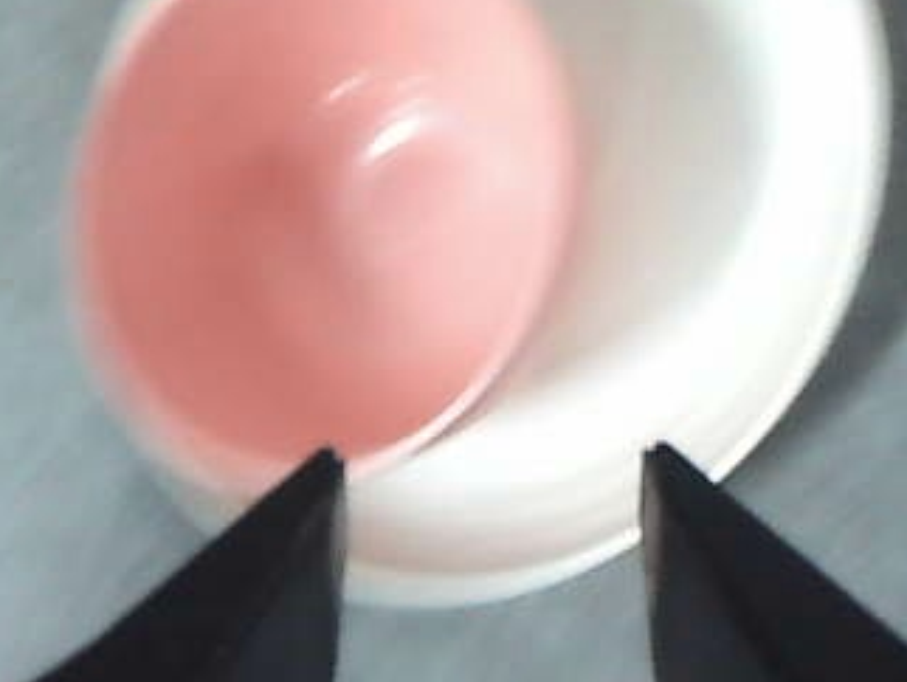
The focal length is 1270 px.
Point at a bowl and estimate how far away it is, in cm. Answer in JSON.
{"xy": [330, 153], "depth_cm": 31.3}
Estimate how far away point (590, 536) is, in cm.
25.7
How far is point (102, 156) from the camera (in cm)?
29.0
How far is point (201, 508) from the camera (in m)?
0.32
